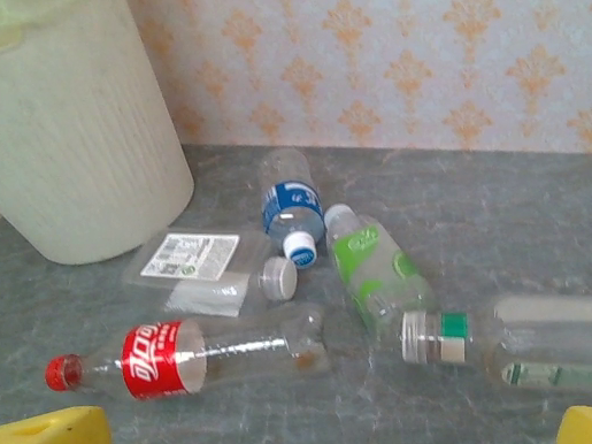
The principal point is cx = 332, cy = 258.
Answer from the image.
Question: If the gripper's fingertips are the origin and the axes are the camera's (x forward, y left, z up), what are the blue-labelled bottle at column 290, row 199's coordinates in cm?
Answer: [36.3, 4.3, 9.5]

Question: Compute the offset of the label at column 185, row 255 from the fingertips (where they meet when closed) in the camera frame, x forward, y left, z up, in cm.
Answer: [34.9, 14.5, 3.8]

